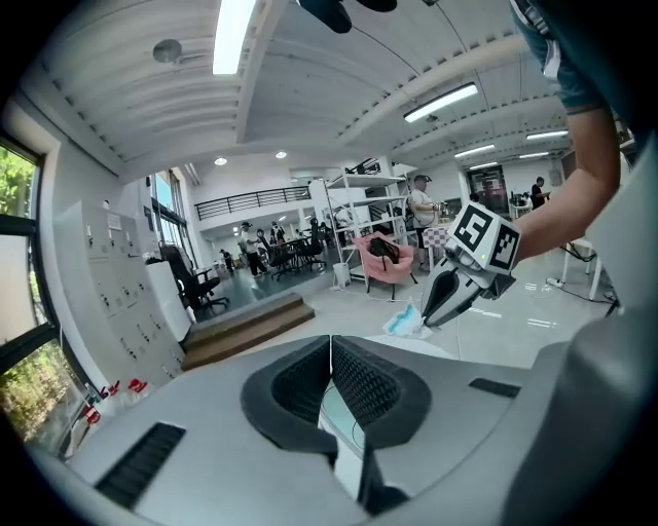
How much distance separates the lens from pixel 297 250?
431.0 centimetres

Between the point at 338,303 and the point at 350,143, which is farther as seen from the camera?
the point at 350,143

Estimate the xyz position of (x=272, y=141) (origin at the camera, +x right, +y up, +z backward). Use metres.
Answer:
(-1.095, 2.335, -2.503)

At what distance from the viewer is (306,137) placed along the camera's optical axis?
283.9cm

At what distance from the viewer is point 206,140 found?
5.987 feet

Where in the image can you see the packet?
[405, 321]

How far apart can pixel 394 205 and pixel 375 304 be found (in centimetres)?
358.4

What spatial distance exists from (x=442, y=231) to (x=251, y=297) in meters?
3.92

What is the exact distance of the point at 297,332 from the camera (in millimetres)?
2121

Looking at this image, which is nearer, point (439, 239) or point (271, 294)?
point (439, 239)

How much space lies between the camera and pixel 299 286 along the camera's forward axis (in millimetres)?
3217

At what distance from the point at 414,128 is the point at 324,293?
481.1 centimetres

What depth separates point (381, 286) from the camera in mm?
2932

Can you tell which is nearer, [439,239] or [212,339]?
[212,339]

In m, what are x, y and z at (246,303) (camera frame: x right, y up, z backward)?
(-1.605, -0.836, -2.754)

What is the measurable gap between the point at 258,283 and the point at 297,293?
149.4 centimetres

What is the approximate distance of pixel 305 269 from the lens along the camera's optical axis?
4.39 metres

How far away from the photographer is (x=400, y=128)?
3.06 m
